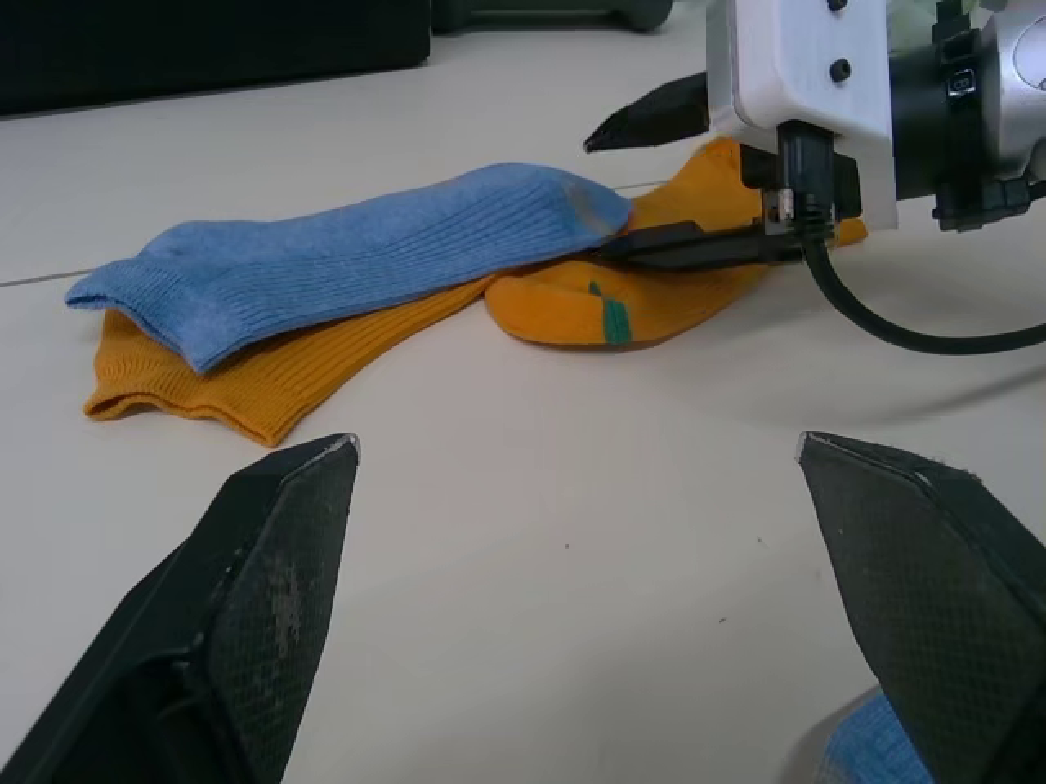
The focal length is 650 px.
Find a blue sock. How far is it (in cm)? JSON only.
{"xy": [213, 289], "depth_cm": 23.2}
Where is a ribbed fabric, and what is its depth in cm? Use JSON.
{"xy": [273, 383], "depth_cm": 21.7}
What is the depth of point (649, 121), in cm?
25.2
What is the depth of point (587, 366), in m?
0.236
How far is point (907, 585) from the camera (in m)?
0.073
